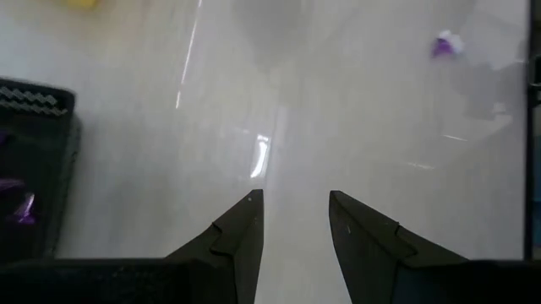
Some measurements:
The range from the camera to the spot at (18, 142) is 222 mm.
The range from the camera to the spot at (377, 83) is 314 mm.
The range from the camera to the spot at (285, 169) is 279 mm.
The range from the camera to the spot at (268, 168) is 275 mm.
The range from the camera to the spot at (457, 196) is 328 mm.
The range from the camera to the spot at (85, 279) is 36 mm.
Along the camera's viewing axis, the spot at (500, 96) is 358 mm out.
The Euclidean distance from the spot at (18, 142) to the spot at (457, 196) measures 449 mm.
